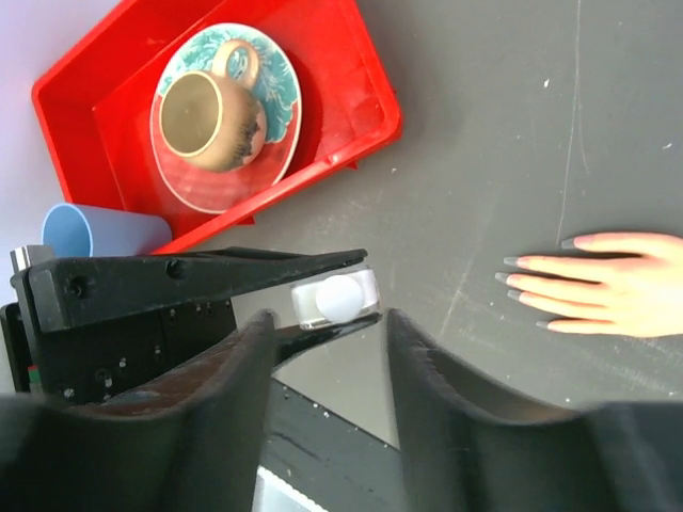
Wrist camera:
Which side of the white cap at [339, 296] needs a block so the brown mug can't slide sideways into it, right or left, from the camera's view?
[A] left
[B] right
A
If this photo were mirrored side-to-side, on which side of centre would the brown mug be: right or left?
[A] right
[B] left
A
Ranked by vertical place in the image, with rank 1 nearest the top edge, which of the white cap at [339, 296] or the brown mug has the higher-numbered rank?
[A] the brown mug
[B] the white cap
B
